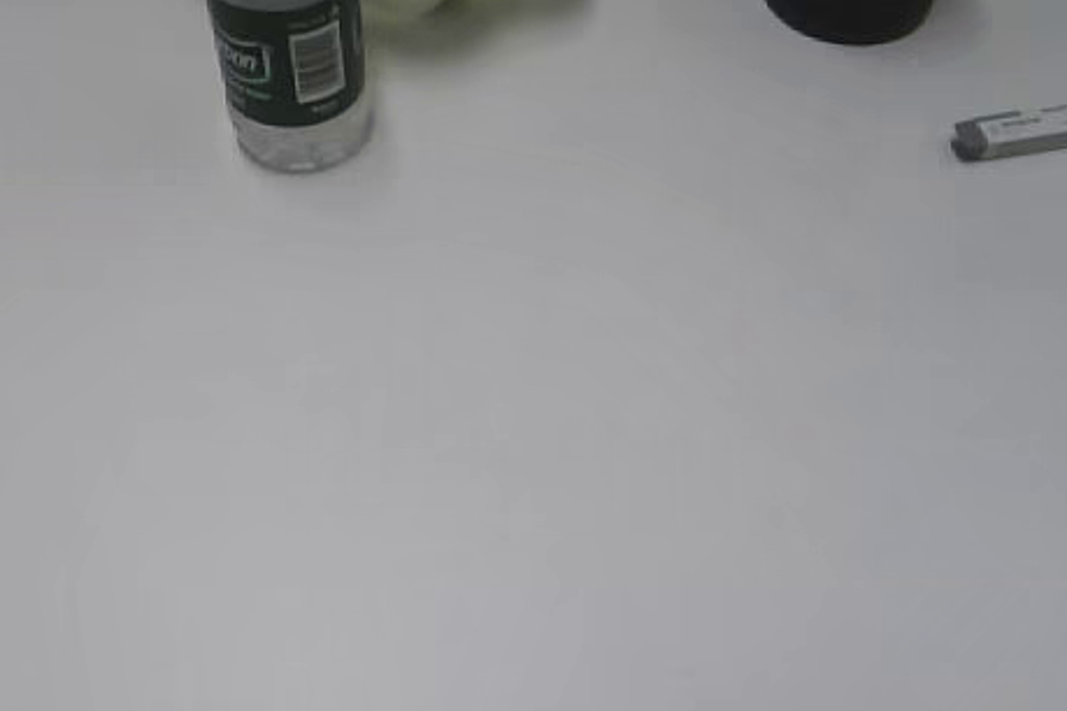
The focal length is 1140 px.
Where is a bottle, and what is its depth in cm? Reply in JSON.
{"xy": [287, 45], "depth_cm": 41.6}
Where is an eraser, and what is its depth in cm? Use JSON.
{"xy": [1063, 126], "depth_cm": 47.4}
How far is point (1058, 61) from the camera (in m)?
0.510
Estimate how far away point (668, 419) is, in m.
0.400
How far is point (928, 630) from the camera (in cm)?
35.7
